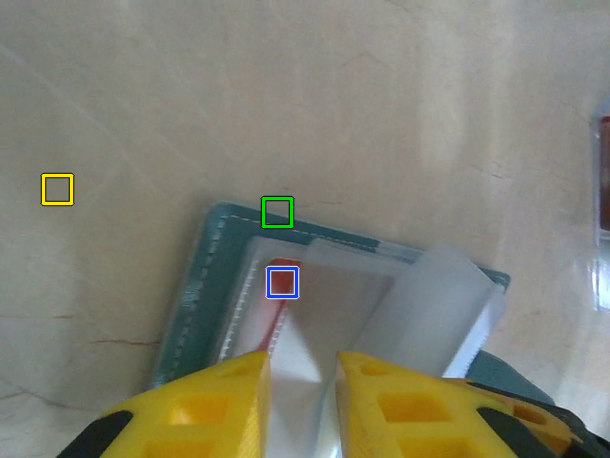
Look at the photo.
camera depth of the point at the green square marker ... 10.0 cm
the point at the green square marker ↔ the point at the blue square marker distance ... 1.9 cm
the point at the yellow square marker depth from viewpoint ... 7.0 cm
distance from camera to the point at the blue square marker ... 10.1 cm
